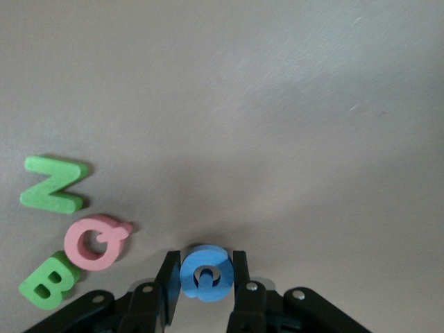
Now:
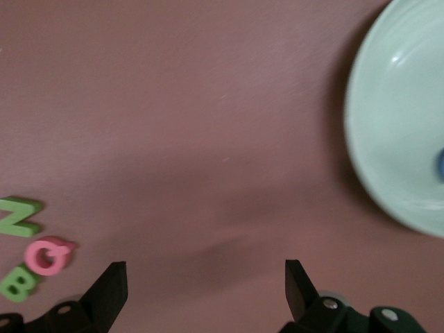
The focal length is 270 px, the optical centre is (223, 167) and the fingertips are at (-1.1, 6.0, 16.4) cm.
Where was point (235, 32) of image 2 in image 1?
out of view
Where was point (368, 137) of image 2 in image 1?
out of view
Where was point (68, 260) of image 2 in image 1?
[123, 248]
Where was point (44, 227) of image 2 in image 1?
[90, 201]
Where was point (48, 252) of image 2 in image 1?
[98, 236]
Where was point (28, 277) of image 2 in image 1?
[66, 272]
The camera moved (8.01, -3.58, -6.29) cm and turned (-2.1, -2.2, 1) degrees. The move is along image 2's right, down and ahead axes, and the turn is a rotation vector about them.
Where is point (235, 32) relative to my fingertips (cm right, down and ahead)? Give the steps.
Match in image 1: out of view, so can't triangulate
Depth ≈ 20.3 cm
Right of the camera = (x - centre x) × depth / focal length = (235 - 223) × 20.3 / 270 = 0.9 cm
Down from the camera = (y - centre y) × depth / focal length = (32 - 167) × 20.3 / 270 = -10.2 cm
Offset = (right, down, depth) - fingertips = (0.9, -10.2, 20.3) - (-1.1, 6.0, 16.4) = (2.0, -16.2, 3.9) cm
Would closing now pinch that exact spot? no
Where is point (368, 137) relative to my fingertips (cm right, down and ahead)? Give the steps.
Match in image 1: out of view, so can't triangulate
Depth ≈ 20.2 cm
Right of the camera ≈ 11.0 cm
Down from the camera ≈ -2.3 cm
Offset = (right, down, depth) - fingertips = (11.0, -2.3, 20.2) - (-1.1, 6.0, 16.4) = (12.1, -8.3, 3.8) cm
Would closing now pinch that exact spot? no
